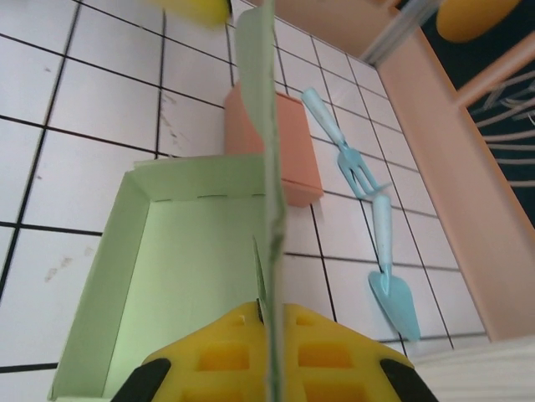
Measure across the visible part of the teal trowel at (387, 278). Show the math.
Physical size ≈ 17.2 cm
Endpoints: (372, 211), (400, 334)
Size in the image = sqrt((400 - 372)^2 + (334 - 211)^2) = 126 px
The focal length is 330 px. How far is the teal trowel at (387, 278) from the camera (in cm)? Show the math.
Depth = focal length * physical size / size in the image = 330 * 17.2 / 126 = 45.0 cm
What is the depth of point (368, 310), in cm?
39.6
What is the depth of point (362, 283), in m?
0.412
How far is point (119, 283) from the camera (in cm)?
21.4
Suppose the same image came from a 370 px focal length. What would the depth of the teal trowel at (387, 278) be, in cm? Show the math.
Depth = focal length * physical size / size in the image = 370 * 17.2 / 126 = 50.5 cm
